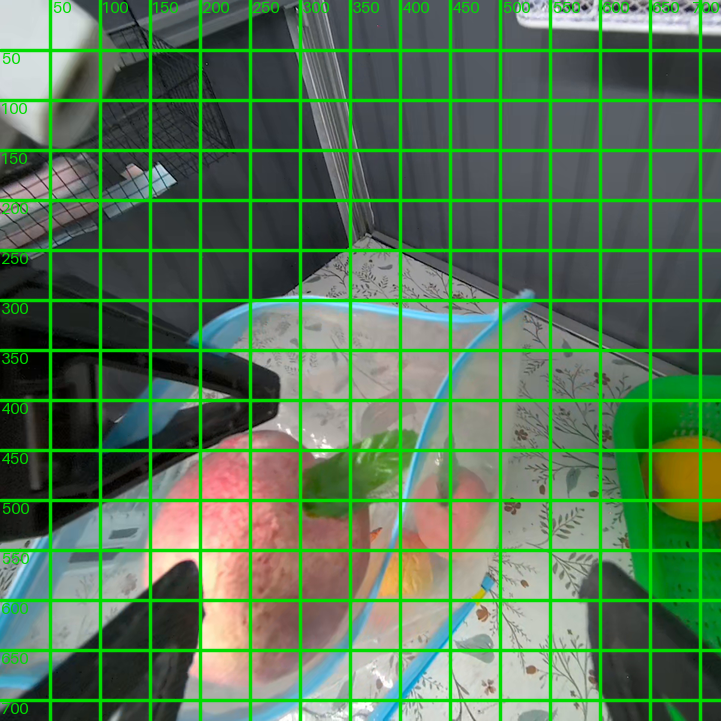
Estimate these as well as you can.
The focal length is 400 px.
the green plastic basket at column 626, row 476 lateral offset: Right by 18.4 cm.
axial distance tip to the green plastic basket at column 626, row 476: 19.1 cm.
